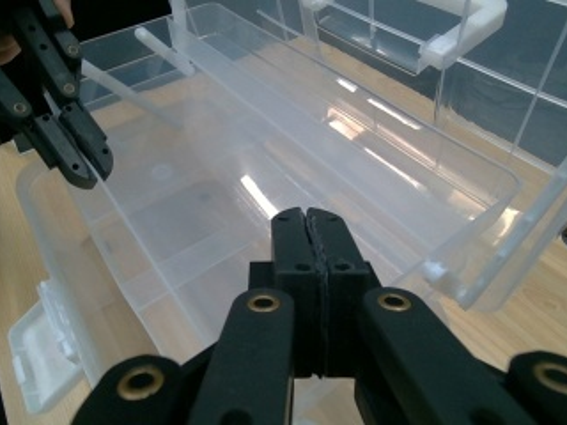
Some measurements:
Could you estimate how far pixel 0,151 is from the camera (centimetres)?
about 49.7 centimeters
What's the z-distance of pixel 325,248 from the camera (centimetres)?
about 8.7 centimeters
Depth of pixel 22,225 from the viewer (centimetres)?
about 41.1 centimeters
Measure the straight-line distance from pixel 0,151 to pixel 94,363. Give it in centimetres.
about 42.2 centimeters
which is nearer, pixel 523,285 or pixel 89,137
pixel 89,137
